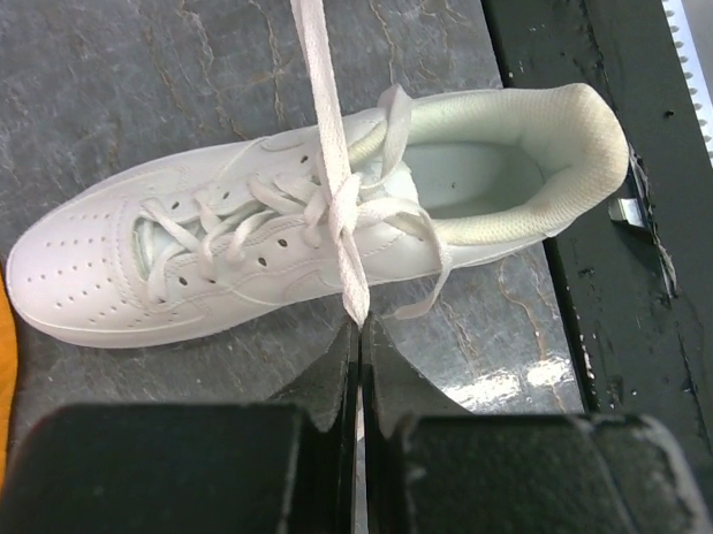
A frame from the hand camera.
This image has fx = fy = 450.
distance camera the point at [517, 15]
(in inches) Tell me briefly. The estimated depth of the point at [517, 15] from the camera is 11.3 in.
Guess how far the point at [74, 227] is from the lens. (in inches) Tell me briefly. The distance between the lens and the point at [74, 227] is 8.2 in.
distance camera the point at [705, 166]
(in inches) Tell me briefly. From where the picture was taken, the point at [705, 166] is about 11.1 in away.
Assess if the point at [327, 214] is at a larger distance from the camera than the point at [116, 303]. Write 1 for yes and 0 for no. 0
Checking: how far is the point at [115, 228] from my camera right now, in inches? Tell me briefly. The depth of the point at [115, 228] is 7.9 in.
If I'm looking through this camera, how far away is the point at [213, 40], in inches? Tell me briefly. From the lens, the point at [213, 40] is about 11.0 in away.
